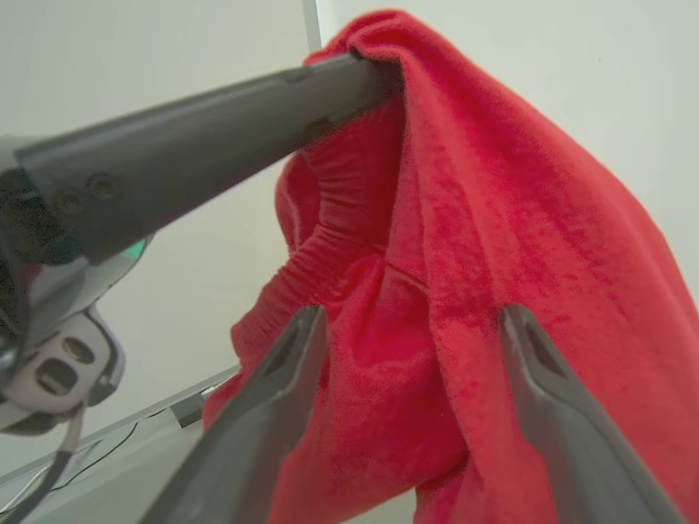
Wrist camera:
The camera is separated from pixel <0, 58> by 64.1 cm.
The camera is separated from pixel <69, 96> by 69.7 cm.
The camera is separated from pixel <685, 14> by 44.5 cm.
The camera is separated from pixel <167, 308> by 79.5 cm.
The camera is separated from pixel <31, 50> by 66.1 cm.
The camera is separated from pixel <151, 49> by 73.5 cm.
